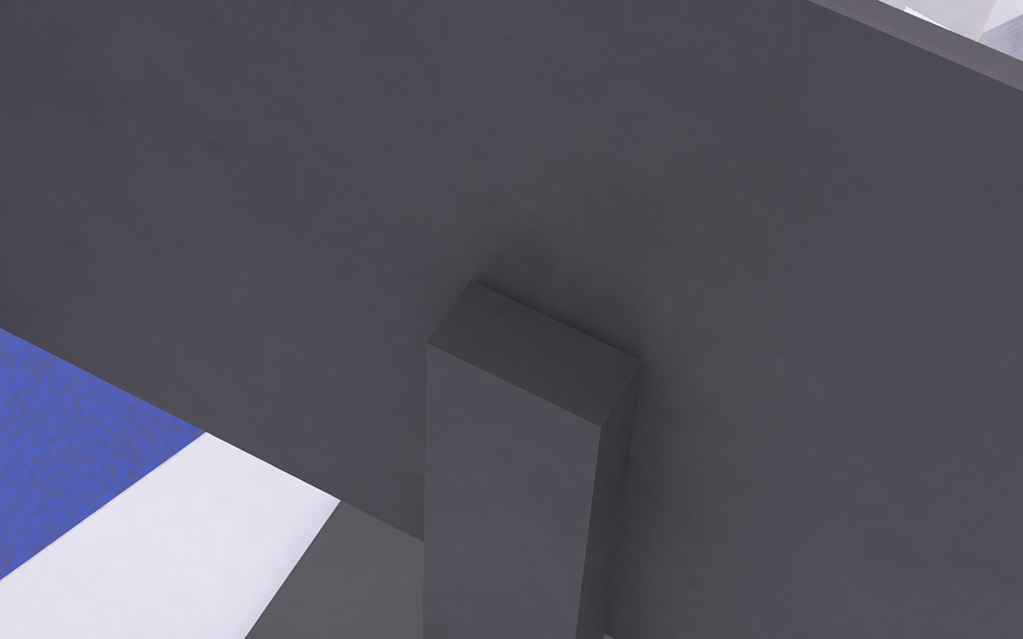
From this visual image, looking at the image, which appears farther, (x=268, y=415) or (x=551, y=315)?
(x=268, y=415)

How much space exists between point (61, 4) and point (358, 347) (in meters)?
0.141

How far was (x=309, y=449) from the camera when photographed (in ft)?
2.740

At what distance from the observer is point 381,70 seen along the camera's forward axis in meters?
0.652

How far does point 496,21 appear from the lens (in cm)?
61.2

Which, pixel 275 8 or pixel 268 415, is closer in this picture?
pixel 275 8

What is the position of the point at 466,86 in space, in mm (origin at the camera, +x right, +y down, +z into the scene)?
(-12, -60, 639)

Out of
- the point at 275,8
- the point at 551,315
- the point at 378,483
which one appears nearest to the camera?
the point at 275,8

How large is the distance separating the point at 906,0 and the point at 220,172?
37.8 centimetres

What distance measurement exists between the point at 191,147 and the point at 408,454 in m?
0.134

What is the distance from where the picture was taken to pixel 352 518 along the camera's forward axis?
0.968 metres

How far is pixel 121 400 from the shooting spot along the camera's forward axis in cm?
192.8

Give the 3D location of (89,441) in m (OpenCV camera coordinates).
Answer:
(-0.325, 0.094, 1.906)

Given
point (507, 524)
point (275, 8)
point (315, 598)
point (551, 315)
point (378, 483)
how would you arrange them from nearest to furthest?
point (275, 8) → point (551, 315) → point (507, 524) → point (378, 483) → point (315, 598)

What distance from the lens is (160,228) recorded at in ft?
2.542

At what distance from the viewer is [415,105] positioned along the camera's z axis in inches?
25.84

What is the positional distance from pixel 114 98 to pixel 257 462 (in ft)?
0.949

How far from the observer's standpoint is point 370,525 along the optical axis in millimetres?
967

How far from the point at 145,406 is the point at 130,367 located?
1.081 metres

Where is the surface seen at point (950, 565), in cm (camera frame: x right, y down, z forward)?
(12.2, 6.8, 69.0)

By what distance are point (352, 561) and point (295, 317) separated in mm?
206

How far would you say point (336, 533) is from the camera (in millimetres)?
964

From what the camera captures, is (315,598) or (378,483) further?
(315,598)
